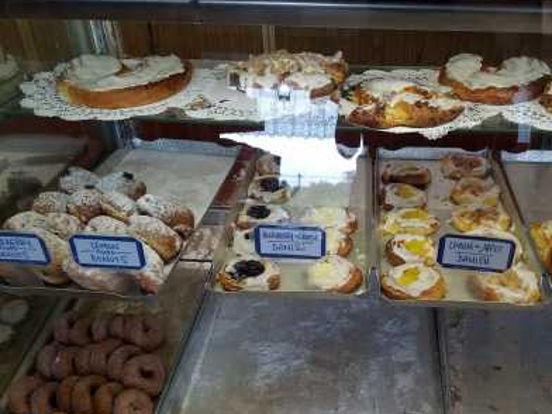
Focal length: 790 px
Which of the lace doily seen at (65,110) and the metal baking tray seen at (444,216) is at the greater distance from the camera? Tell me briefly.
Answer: Probably the metal baking tray.
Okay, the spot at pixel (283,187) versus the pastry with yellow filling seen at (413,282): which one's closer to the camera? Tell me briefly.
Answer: That's the pastry with yellow filling seen at (413,282).
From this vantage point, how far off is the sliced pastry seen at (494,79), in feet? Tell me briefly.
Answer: It's roughly 4.3 feet from the lens.
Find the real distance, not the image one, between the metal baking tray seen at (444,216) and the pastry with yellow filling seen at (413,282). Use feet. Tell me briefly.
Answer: Looks like 1.0 feet.
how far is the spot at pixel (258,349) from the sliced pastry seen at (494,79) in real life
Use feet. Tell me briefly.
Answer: 2.2 feet or so.
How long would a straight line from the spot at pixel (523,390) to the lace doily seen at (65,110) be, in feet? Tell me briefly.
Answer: approx 3.1 feet
